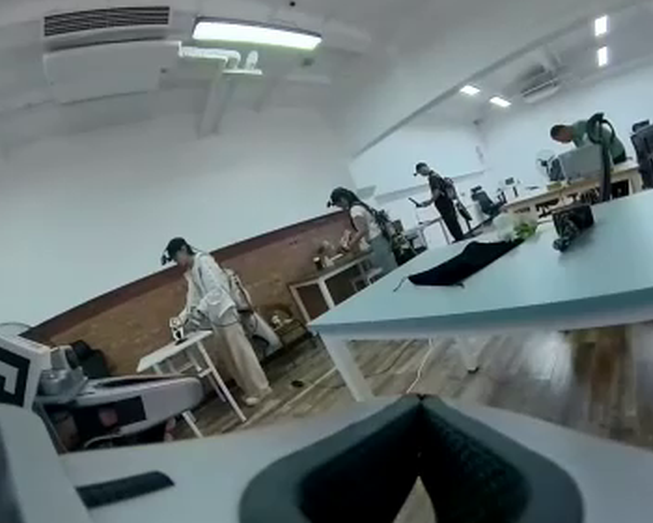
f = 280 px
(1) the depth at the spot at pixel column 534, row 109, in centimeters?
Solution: Roughly 423.6 centimeters.
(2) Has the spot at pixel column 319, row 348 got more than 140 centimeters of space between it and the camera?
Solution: Yep.
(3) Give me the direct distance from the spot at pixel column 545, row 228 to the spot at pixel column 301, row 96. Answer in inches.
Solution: Roughly 154.8 inches.
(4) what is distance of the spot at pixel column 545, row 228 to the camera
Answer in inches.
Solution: Roughly 29.7 inches.
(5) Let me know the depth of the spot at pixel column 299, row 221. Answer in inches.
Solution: Roughly 146.0 inches.
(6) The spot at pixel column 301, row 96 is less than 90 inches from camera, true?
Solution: Nope.
